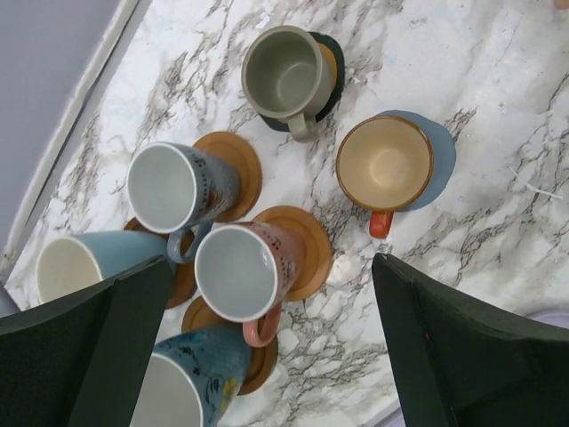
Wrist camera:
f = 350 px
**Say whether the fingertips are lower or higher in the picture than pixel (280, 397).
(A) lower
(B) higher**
(B) higher

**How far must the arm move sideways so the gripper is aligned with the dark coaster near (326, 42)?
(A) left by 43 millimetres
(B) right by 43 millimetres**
(B) right by 43 millimetres

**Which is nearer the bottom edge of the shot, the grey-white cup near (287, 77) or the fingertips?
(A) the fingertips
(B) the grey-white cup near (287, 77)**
(A) the fingertips

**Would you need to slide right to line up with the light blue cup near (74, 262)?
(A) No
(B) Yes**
(A) No

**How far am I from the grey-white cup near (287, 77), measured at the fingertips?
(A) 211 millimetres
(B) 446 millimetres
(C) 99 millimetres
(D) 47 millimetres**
(A) 211 millimetres

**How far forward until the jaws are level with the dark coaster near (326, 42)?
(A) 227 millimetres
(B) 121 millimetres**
(A) 227 millimetres

